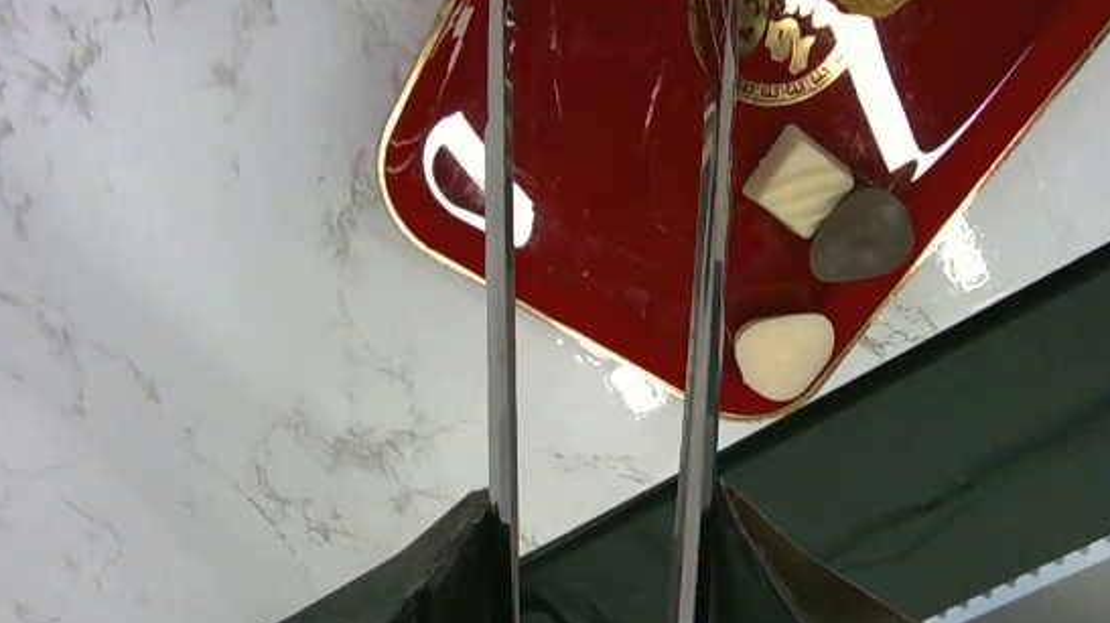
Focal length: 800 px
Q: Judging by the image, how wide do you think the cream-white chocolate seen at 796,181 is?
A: 1.1 in, roughly.
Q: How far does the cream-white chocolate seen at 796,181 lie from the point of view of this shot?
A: 9.9 in from the camera.
